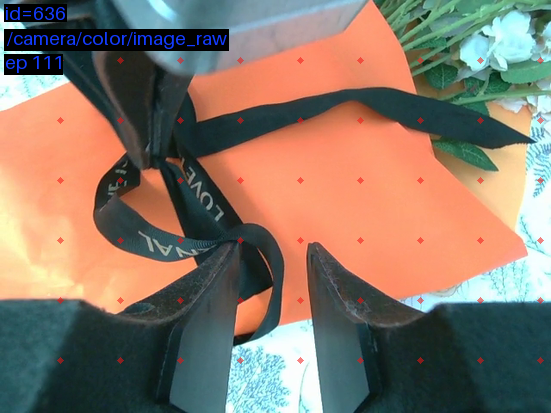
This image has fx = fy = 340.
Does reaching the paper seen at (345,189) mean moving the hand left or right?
Right

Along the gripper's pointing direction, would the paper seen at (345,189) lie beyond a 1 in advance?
Yes

